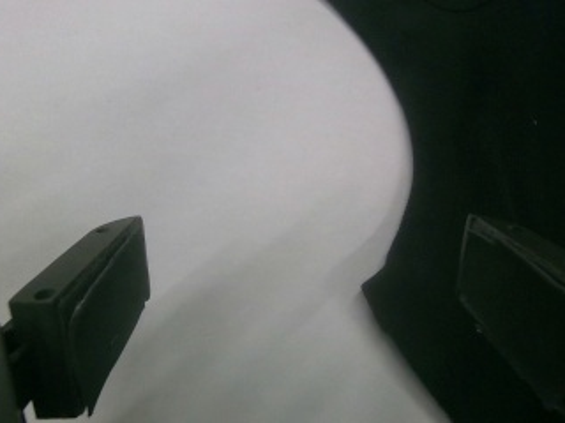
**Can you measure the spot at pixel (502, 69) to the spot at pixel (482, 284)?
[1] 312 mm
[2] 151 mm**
[2]

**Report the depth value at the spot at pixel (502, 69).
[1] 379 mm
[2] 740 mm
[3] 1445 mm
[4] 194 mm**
[4]

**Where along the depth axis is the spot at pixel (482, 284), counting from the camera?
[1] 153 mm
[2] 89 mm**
[2]

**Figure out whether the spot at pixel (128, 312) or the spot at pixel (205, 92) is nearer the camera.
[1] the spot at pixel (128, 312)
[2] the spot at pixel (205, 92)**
[1]

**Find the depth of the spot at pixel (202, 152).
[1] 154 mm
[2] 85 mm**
[1]

